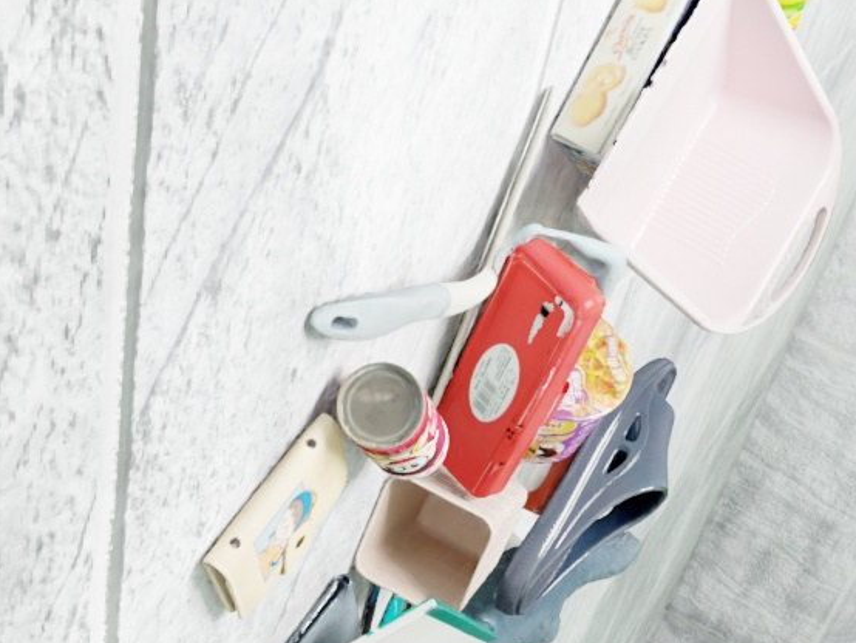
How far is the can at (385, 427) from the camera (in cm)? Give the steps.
Opposite edges: (348, 375), (439, 466)
Actual size ~ 8.1 cm
Size in the image = sqrt((439 - 348)**2 + (466 - 375)**2) = 129 px
Focal length ~ 1420 px
Distance from the camera = focal length * actual size / size in the image = 1420 * 8.1 / 129 = 89.2 cm
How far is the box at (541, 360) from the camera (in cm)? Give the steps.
Opposite edges: (580, 234), (458, 486)
Actual size ~ 19.9 cm
Size in the image = sqrt((580 - 458)**2 + (486 - 234)**2) = 280 px
Distance from the camera = focal length * actual size / size in the image = 1420 * 19.9 / 280 = 100.9 cm
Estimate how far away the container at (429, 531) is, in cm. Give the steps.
Opposite edges: (511, 481), (455, 609)
Actual size ~ 10.6 cm
Size in the image = sqrt((511 - 455)**2 + (609 - 481)**2) = 140 px
Distance from the camera = focal length * actual size / size in the image = 1420 * 10.6 / 140 = 107.5 cm
